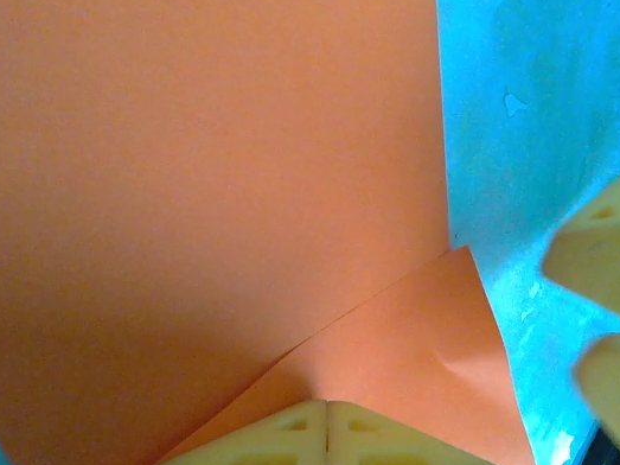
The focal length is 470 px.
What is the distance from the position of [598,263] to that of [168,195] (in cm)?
10.7

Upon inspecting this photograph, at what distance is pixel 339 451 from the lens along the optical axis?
2.72 inches

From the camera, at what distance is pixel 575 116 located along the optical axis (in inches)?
6.77

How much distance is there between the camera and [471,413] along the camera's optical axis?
0.125 meters

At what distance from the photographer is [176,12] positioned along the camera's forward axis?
6.3 cm

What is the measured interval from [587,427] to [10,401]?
1.018 ft

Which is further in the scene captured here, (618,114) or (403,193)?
(618,114)

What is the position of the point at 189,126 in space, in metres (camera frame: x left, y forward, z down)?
(0.017, 0.066, -0.015)

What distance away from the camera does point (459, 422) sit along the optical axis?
12.3 centimetres

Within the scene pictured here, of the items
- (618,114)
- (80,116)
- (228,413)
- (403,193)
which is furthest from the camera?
(618,114)

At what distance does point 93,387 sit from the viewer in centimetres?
6.2

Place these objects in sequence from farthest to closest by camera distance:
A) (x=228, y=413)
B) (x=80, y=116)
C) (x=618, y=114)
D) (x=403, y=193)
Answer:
(x=618, y=114)
(x=403, y=193)
(x=228, y=413)
(x=80, y=116)

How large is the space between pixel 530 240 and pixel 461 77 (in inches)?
2.87

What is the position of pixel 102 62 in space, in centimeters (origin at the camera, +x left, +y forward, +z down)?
(2.5, 5.8, -2.0)

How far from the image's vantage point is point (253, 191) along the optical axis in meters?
0.076

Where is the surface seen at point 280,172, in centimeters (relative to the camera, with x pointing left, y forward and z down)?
(0.5, 7.9, -1.0)

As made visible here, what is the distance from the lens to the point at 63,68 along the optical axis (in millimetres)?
55

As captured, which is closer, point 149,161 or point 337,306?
point 149,161

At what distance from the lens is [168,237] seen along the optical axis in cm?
6.7

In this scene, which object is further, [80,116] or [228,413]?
[228,413]

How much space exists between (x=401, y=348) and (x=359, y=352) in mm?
14

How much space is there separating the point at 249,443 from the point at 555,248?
9.1 centimetres

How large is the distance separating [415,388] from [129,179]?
83 millimetres
